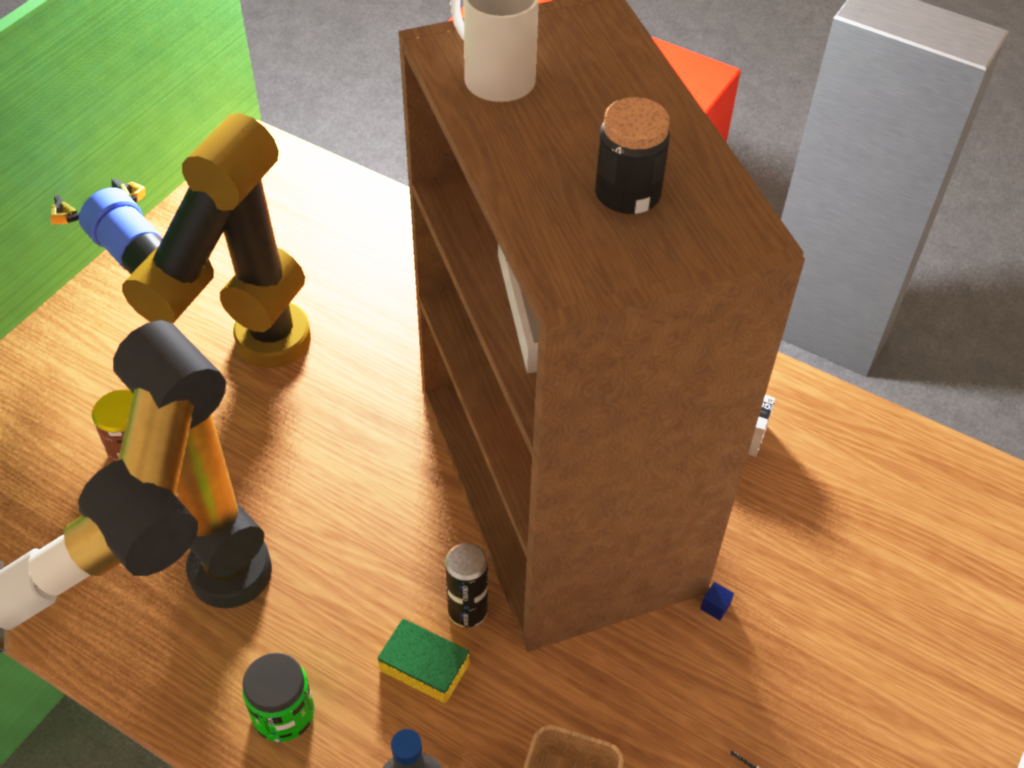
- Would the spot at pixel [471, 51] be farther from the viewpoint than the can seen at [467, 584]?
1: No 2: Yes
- 1
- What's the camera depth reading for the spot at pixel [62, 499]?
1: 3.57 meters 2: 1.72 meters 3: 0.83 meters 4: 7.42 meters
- 2
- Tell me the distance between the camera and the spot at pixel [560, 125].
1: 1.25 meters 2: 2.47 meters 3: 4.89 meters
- 1
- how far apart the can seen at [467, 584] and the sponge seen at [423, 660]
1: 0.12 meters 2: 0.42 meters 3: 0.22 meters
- 1
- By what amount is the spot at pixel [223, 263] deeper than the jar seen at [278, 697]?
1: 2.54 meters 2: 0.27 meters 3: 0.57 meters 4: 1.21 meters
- 3
